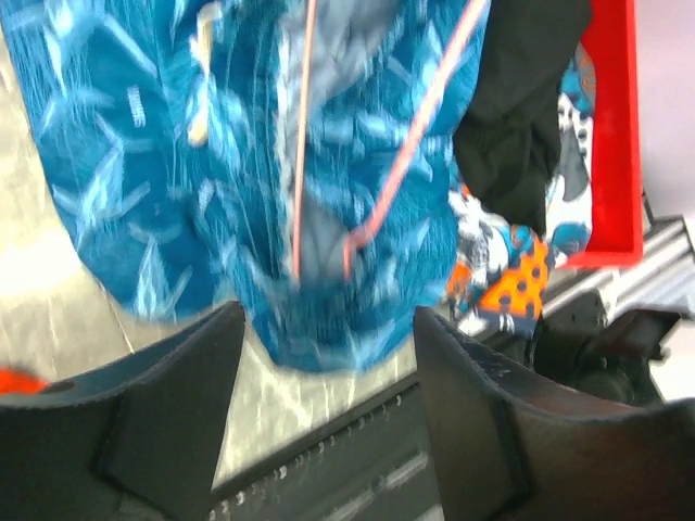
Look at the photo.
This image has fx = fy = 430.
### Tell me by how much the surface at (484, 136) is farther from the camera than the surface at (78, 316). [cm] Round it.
8 cm

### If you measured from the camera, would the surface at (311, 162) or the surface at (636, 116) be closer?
the surface at (311, 162)

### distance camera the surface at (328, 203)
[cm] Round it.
27 cm

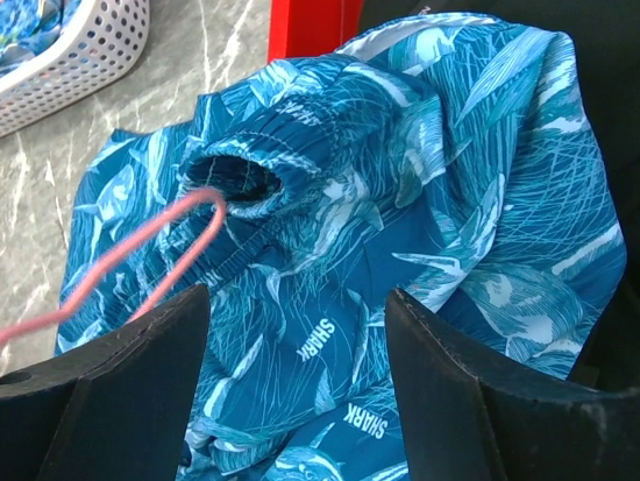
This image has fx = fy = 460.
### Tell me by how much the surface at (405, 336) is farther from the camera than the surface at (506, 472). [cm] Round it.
6 cm

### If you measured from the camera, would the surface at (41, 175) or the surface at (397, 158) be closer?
the surface at (397, 158)

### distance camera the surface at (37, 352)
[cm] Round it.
44 cm

